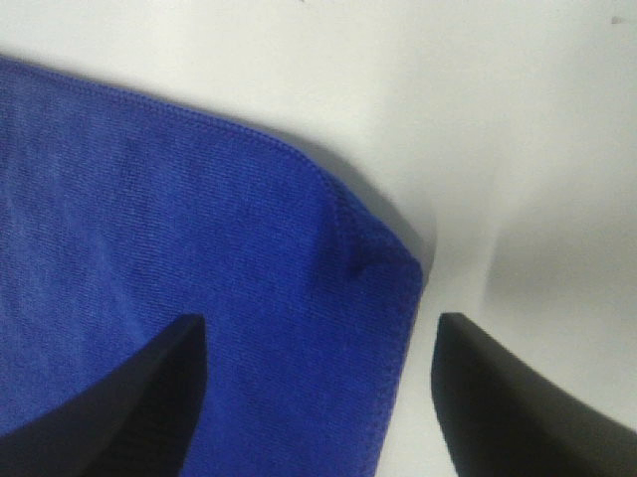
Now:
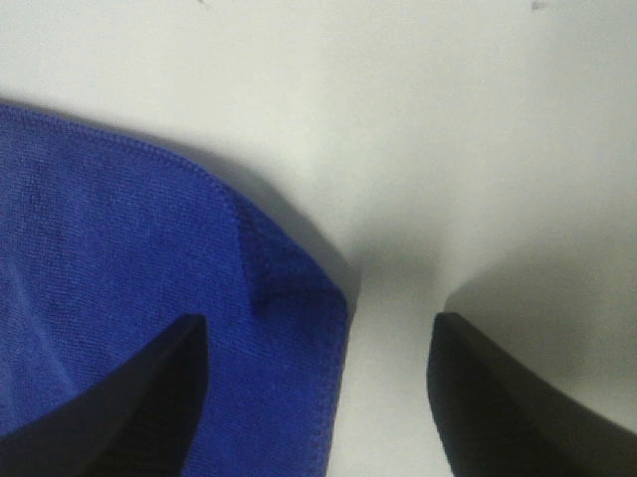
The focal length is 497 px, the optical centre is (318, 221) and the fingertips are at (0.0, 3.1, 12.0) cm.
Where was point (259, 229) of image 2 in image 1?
[351, 205]
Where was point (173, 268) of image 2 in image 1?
[256, 240]
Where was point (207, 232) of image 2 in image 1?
[292, 208]
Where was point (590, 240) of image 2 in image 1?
out of view
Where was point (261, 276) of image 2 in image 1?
[356, 245]
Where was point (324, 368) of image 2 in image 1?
[396, 332]
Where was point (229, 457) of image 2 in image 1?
[296, 412]
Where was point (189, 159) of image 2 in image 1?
[284, 141]
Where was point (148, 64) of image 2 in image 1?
[247, 55]
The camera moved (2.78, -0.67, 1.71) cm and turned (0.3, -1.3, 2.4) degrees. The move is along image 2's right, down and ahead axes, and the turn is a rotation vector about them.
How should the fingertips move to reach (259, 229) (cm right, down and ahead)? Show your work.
Match in image 1: (351, 205)
Lens distortion: small
With the camera's turn undone = (351, 205) rotated by (-0.3, 1.3, -2.4) degrees = (362, 206)
Shift in x = 362 − 259 = 103 px
Pixels from centre = 362 − 318 = 44 px
Depth = (focal length × move right − pixels from centre × move ahead) / shift = (497 × 2.78 − 44 × 1.71) / 103 = (1381.66 − 75.24) / 103 = 1306.42 / 103 = 12.7 cm
Right of the camera = (x − centre x) × depth / focal length = (259 − 318) × 12.7 / 497 = -1.5 cm
Down from the camera = (y − centre y) × depth / focal length = (229 − 221) × 12.7 / 497 = 0.2 cm
Offset = (right, down, depth) − fingertips = (-1.5, 0.2, 12.7) − (0.0, 3.1, 12.0) = (-1.5, -2.9, 0.7) cm
Between the fingers? no
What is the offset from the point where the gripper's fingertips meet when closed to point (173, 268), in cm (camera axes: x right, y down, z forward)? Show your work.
Match in image 1: (256, 240)
Lens distortion: small
With the camera's turn undone = (256, 240) rotated by (-0.3, 1.3, -2.4) degrees = (268, 245)
Shift in x = 268 − 173 = 95 px
Pixels from centre = 268 − 318 = -50 px
Depth = (focal length × move right − pixels from centre × move ahead) / shift = (497 × 2.78 − (-50) × 1.71) / 95 = (1381.66 − (-85.5)) / 95 = 1467.16 / 95 = 15.4 cm
Right of the camera = (x − centre x) × depth / focal length = (173 − 318) × 15.4 / 497 = -4.5 cm
Down from the camera = (y − centre y) × depth / focal length = (268 − 221) × 15.4 / 497 = 1.5 cm
Offset = (right, down, depth) − fingertips = (-4.5, 1.5, 15.4) − (0.0, 3.1, 12.0) = (-4.5, -1.6, 3.4) cm
Between the fingers? no
